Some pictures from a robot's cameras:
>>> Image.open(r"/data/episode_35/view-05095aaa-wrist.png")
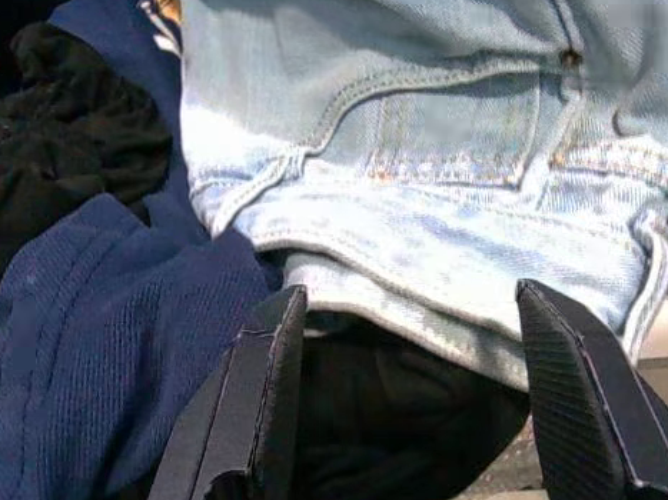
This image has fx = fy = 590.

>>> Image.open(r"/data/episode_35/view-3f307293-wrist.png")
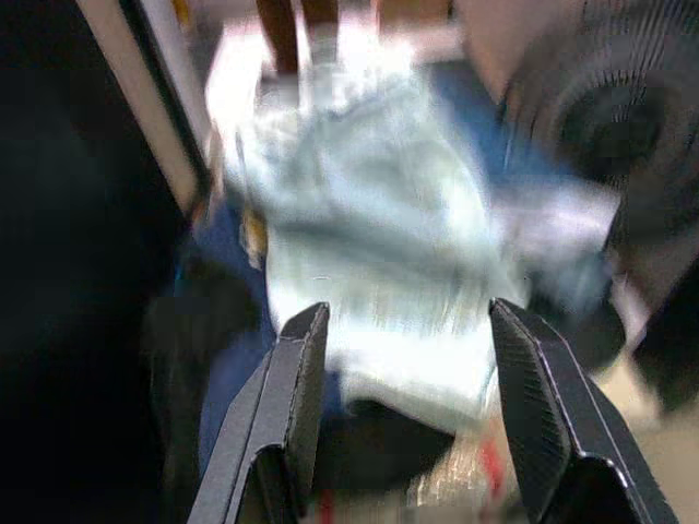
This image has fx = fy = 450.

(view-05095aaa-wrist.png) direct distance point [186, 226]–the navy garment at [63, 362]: 9 centimetres
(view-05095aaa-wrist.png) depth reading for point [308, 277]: 15 centimetres
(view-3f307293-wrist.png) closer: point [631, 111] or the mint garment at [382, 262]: the mint garment at [382, 262]
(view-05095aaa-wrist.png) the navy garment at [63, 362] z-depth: 13 centimetres
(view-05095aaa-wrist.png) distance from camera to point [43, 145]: 21 centimetres
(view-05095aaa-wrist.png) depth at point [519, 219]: 16 centimetres
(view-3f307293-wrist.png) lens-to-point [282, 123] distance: 38 centimetres
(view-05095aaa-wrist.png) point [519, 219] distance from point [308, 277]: 6 centimetres
